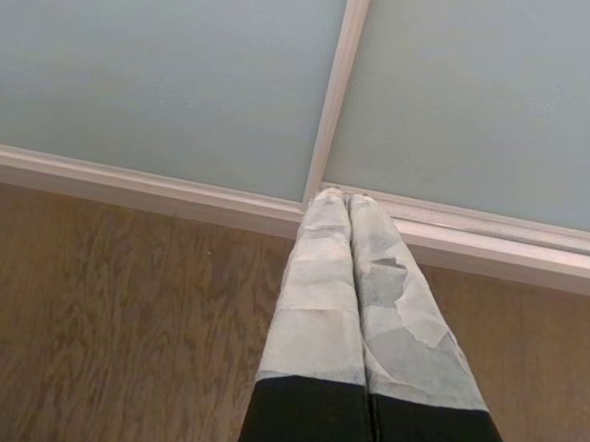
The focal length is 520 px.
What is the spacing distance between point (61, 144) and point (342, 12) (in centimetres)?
45.6

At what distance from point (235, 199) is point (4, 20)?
0.361m

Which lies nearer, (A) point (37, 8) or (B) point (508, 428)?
(A) point (37, 8)

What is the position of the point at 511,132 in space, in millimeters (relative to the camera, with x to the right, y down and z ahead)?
(229, -94, 539)

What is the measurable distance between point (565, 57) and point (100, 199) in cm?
65.0

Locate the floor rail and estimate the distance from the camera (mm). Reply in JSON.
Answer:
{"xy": [581, 257], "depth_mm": 759}

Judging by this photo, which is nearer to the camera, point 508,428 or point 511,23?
point 511,23

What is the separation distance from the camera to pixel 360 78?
0.497 metres

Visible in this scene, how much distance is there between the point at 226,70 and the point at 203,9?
7.3 cm

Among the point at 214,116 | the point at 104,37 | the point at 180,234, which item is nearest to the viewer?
the point at 104,37

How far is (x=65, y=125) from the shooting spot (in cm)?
64.7

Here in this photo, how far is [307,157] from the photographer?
623mm

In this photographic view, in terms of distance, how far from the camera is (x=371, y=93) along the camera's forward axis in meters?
0.514

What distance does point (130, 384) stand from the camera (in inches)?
26.95

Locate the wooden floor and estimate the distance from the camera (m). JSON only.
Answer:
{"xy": [22, 329], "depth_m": 0.700}

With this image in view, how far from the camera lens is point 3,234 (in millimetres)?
757

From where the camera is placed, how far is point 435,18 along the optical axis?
422mm

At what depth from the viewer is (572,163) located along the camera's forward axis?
1.895ft

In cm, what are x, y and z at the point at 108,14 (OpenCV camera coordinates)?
(-16.7, -18.5, 46.1)
